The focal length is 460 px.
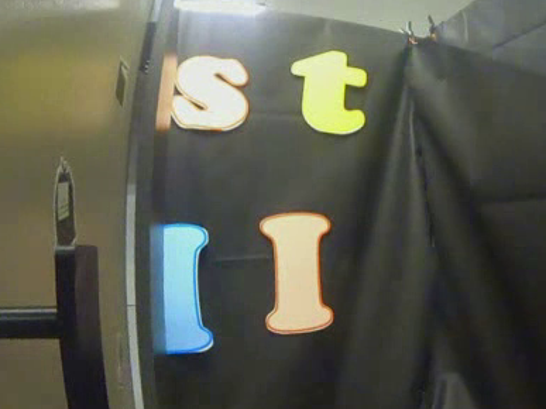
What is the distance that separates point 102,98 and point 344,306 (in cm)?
80.2

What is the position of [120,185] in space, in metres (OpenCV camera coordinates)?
(-0.131, -0.024, 0.374)

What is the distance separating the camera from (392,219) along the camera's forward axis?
1.02 m

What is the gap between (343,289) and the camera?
3.195 ft

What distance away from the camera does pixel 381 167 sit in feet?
3.50

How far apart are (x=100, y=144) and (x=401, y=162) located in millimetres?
872

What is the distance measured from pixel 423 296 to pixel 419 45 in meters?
0.74

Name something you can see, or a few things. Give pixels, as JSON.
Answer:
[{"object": "grey cabinet door", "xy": [2, 261]}]

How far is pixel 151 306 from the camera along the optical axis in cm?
38.7

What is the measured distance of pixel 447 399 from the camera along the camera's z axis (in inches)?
32.83

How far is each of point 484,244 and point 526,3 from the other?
22.50 inches

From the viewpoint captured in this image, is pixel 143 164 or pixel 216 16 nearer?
pixel 143 164

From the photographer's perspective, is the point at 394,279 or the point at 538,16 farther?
the point at 394,279

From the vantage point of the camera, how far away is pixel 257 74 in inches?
41.21

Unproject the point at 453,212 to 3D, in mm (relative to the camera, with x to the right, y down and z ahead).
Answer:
(380, 5, 903)

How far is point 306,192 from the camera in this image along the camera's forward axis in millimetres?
1006

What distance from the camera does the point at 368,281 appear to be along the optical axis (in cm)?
98.3

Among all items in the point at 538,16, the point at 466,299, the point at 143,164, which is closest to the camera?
the point at 143,164
